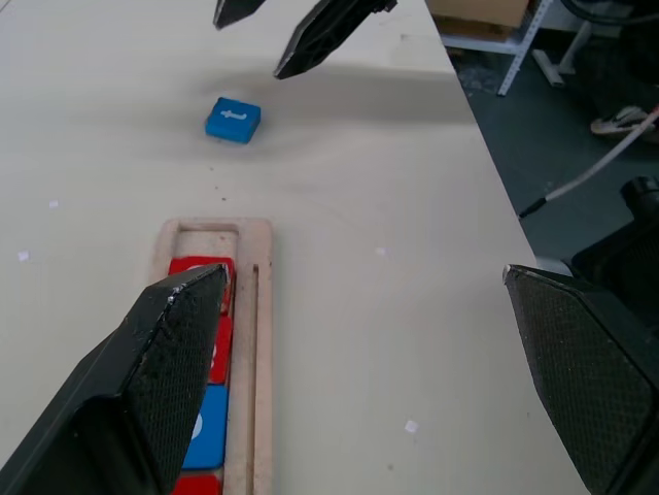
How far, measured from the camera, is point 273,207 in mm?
231

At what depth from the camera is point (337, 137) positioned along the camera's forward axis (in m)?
0.28

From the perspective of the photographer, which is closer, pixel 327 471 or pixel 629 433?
pixel 629 433

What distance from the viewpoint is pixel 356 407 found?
17.2 cm

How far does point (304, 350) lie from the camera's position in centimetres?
18.4

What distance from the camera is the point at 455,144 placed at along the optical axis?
0.29 m

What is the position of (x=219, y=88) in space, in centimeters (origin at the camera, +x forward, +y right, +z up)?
(28.6, -7.8, 11.4)

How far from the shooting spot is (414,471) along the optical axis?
6.32 inches

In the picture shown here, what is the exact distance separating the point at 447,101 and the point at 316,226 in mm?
177

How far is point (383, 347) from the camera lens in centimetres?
19.1

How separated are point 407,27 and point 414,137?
0.560 feet

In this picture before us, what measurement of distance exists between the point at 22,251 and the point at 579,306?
22.4 cm

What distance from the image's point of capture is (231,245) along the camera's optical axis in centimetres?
21.0

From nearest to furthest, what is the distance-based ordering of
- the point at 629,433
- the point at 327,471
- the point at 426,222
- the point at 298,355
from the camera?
1. the point at 629,433
2. the point at 327,471
3. the point at 298,355
4. the point at 426,222

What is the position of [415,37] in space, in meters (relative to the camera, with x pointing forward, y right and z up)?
(0.383, 0.082, 0.201)

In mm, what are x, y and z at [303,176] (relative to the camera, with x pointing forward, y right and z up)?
(250, -16, 44)

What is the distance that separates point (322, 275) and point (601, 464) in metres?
0.15

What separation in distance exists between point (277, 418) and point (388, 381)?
0.168ft

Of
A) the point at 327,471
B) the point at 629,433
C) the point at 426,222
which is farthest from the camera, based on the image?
the point at 426,222

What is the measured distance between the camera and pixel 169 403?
0.226ft

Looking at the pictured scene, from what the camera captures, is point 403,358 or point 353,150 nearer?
point 403,358

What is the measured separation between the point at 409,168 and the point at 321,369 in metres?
0.15

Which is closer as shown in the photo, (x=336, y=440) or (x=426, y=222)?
(x=336, y=440)
